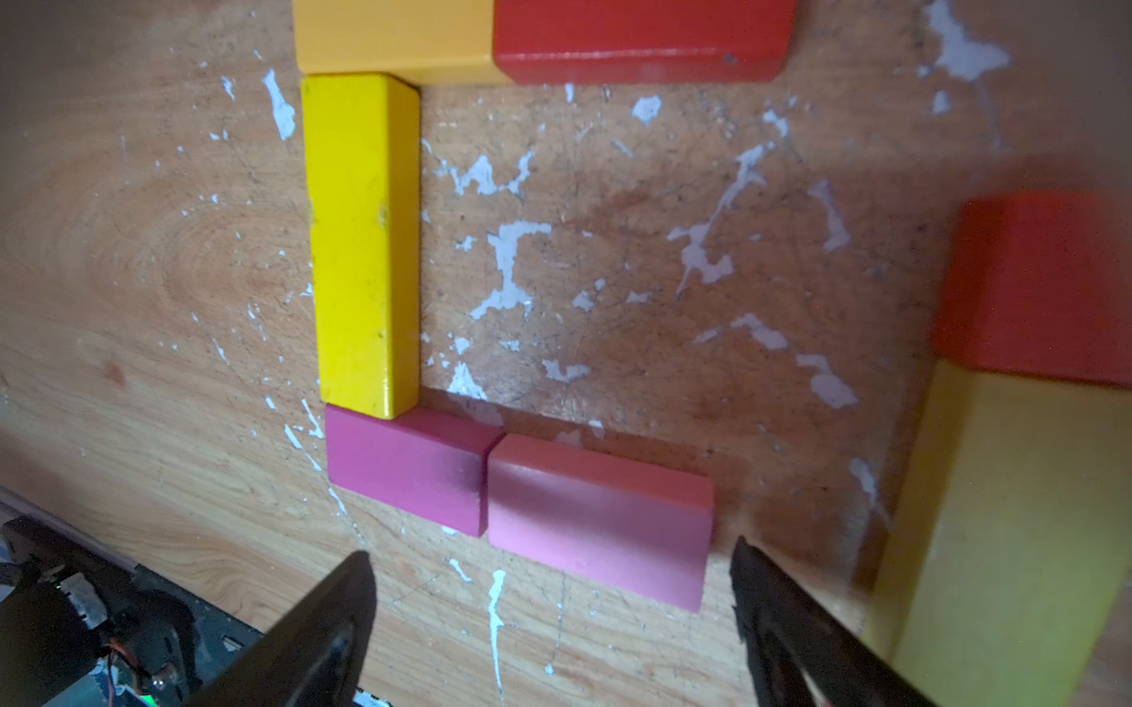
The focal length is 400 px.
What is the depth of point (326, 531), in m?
0.169
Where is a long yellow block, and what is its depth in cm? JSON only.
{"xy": [359, 111], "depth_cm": 10.6}
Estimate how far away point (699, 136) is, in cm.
9.2
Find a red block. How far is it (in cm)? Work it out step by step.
Pixel: (560, 40)
Edges: (494, 42), (789, 42)
Size in pixels = 789 - 494 = 295 px
True size ≈ 6.0 cm
Depth = focal length * true size / size in pixels = 400 * 6.0 / 295 = 8.1 cm
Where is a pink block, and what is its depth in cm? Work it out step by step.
Pixel: (611, 519)
Edges: (488, 492), (708, 546)
Size in pixels = sqrt((708 - 488)^2 + (546 - 492)^2) = 227 px
True size ≈ 6.0 cm
Depth = focal length * true size / size in pixels = 400 * 6.0 / 227 = 10.6 cm
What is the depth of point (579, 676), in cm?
13.7
